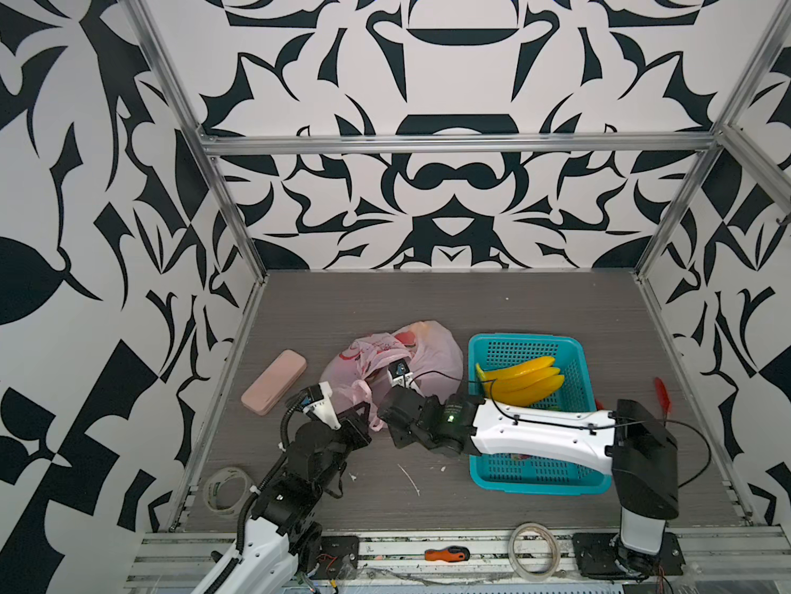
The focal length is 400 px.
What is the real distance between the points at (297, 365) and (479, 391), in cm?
45.1
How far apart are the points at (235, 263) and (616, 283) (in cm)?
112.6
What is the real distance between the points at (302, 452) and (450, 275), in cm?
78.1
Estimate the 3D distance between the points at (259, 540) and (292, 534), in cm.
4.9
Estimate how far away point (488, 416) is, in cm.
55.4
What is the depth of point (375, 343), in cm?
96.7
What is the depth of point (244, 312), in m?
1.216
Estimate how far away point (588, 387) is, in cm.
87.6
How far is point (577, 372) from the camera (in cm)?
92.2
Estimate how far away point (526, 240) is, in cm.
121.8
